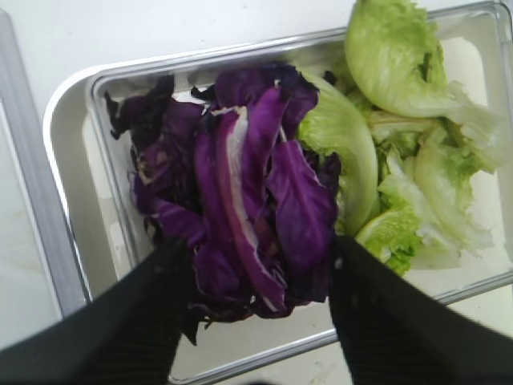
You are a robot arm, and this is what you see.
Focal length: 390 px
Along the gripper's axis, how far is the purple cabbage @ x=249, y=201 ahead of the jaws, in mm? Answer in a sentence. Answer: The gripper's remaining advance to be level with the purple cabbage @ x=249, y=201 is 61 mm.
